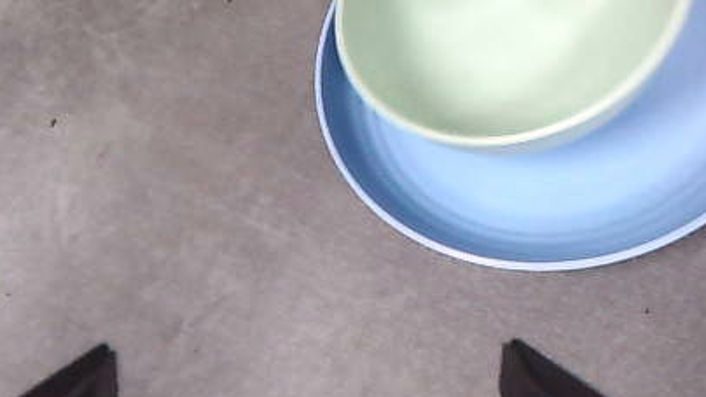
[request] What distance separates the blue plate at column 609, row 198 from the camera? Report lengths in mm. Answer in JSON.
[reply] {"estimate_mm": 318}
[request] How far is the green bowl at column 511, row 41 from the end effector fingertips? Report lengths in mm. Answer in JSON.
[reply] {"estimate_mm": 272}
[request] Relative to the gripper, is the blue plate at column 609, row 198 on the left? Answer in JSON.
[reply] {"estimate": false}
